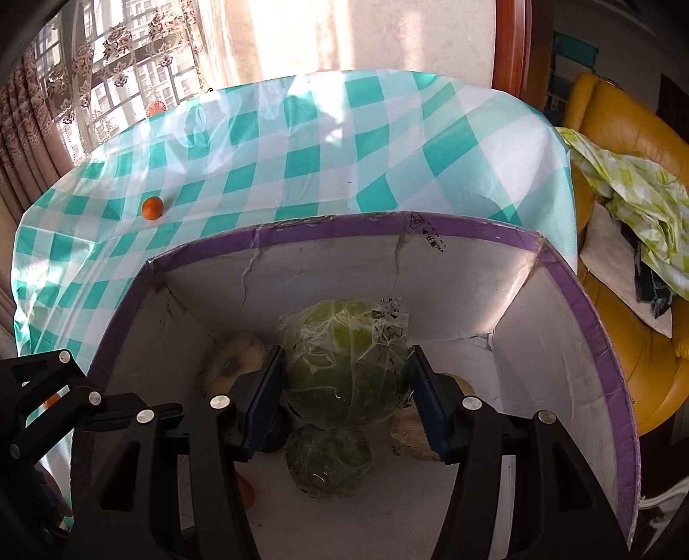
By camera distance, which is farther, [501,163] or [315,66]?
[315,66]

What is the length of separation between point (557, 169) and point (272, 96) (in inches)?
17.40

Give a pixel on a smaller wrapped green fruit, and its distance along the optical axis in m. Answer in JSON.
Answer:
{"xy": [330, 461], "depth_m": 0.130}

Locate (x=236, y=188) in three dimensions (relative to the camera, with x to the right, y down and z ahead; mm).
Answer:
(-177, -158, 381)

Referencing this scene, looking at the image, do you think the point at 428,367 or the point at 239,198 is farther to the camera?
the point at 239,198

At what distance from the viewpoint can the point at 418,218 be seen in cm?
13.3

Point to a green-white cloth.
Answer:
(637, 185)

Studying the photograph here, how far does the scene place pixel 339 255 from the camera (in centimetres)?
15.1

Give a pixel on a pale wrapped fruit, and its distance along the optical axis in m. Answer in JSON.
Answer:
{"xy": [235, 358], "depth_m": 0.177}

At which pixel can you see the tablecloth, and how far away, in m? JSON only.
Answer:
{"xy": [302, 142], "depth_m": 0.377}

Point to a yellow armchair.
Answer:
[625,142]

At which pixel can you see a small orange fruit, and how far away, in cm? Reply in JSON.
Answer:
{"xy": [152, 207], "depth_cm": 36.0}

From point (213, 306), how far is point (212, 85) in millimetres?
1277

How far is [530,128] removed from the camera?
0.130m

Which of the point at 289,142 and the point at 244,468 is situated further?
the point at 289,142

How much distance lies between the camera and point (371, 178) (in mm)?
304

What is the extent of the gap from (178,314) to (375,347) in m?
0.143

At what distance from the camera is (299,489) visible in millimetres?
144

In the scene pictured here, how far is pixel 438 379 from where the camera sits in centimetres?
9.0

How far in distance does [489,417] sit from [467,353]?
0.141m

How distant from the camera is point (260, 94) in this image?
362 mm

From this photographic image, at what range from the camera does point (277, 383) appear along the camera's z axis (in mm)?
100

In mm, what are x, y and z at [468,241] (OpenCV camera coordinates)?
(68, -25, 137)
